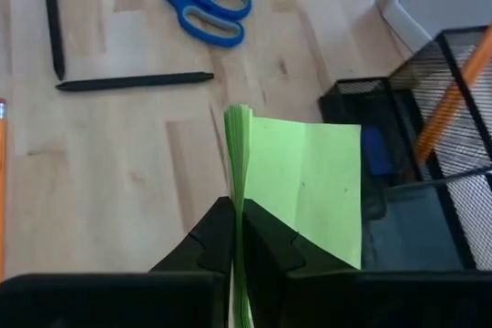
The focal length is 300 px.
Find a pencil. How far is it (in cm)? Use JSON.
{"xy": [196, 76], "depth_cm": 28.5}
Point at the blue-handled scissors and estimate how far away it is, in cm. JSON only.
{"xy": [222, 16], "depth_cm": 30.6}
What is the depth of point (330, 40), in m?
0.32
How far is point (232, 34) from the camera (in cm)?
30.8
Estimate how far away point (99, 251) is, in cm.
23.8
